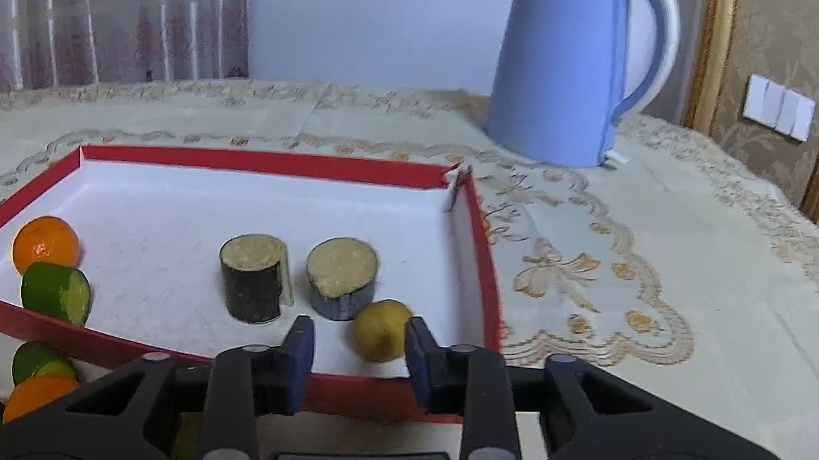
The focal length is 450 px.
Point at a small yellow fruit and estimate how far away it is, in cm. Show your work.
Pixel: (379, 329)
Endpoints: (372, 362), (385, 300)
Size in the image = sqrt((385 - 372)^2 + (362 - 300)^2) = 63 px
Physical size: about 2.9 cm
Depth = focal length * physical size / size in the image = 450 * 2.9 / 63 = 20.7 cm
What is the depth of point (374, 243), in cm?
29.1
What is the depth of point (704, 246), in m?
0.311
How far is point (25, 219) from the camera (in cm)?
26.9
